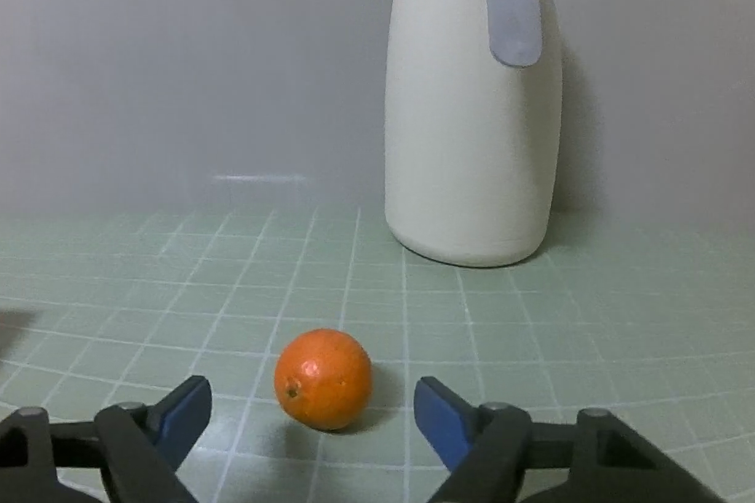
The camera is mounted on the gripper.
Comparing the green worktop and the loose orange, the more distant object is the green worktop.
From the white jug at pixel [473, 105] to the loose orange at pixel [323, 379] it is 18.5 cm.
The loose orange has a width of 4.0 cm.
